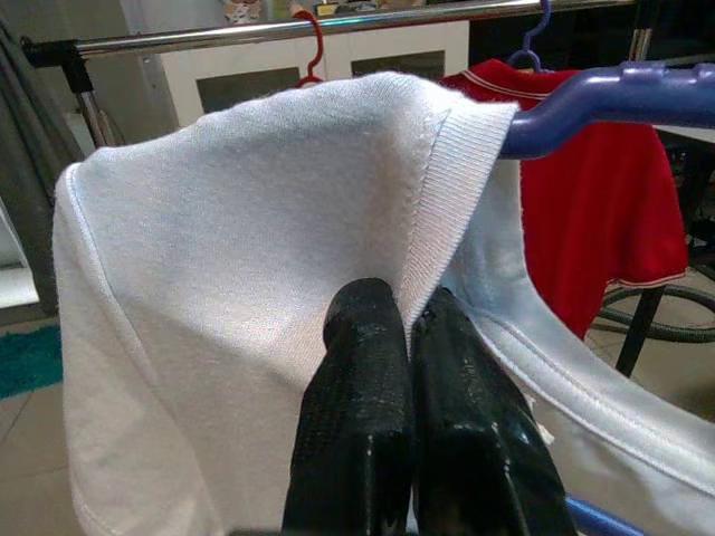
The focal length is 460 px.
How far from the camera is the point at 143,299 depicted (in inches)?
4.89

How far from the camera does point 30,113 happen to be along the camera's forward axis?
1096 millimetres

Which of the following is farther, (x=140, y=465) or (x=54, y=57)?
(x=54, y=57)

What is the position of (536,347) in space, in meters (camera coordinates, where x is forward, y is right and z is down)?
(0.112, 0.044, 0.020)

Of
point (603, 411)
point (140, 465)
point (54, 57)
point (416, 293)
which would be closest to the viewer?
point (416, 293)

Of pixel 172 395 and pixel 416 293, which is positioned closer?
pixel 416 293

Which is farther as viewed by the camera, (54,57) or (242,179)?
(54,57)

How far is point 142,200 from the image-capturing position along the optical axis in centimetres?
11.9

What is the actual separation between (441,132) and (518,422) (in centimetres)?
4.8

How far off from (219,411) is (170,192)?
6.6cm

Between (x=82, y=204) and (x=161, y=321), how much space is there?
42 mm

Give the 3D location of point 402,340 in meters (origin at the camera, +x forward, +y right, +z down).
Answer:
(0.072, 0.007, 0.011)

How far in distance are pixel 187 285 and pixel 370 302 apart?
6.7 cm

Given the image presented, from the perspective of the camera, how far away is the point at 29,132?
43.81 inches

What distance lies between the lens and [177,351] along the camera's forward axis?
0.128 m

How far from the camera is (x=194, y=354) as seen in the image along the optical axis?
0.126 metres

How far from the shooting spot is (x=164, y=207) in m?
0.117

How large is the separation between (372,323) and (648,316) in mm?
782

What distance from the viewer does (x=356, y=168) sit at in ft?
0.310

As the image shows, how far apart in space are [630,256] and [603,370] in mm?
596

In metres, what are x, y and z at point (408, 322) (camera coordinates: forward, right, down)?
(0.077, 0.008, 0.009)

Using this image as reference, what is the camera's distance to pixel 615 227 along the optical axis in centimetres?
61.5

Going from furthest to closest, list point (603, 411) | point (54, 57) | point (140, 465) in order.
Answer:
point (54, 57) → point (140, 465) → point (603, 411)
